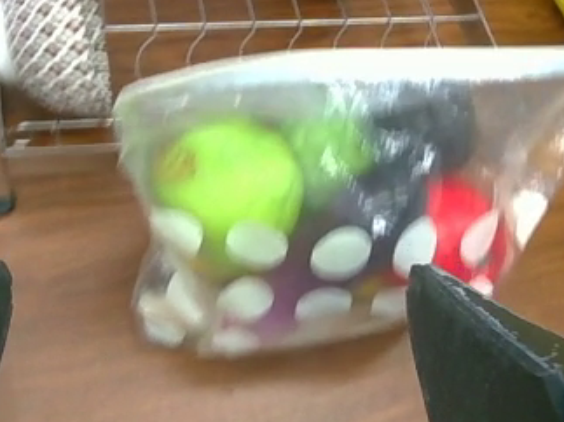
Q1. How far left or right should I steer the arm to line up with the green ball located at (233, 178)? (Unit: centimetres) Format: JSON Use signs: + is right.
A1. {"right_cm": 0.4}

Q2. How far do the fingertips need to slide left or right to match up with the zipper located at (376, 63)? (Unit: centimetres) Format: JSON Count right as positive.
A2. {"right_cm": 6.7}

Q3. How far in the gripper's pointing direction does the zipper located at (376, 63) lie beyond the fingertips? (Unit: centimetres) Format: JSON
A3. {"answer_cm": 15.4}

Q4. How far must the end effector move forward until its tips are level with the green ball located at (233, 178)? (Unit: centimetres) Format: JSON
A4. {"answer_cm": 11.8}

